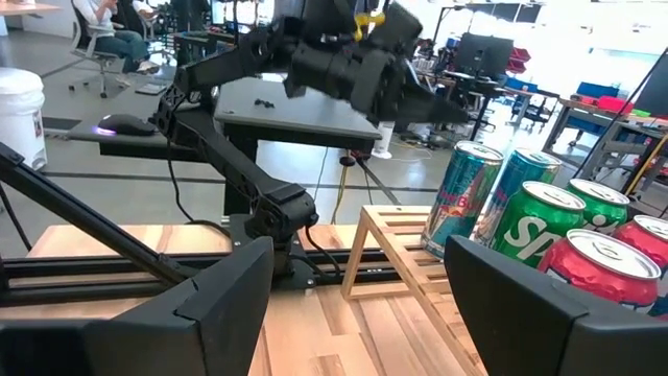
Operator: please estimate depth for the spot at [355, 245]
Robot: 51.4 cm or so.
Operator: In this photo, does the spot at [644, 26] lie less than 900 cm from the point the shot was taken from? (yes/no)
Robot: Yes
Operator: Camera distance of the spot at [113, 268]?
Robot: Its depth is about 49.0 cm.
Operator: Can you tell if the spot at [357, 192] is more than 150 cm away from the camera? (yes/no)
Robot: Yes
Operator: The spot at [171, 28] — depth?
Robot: That's 367.1 cm.
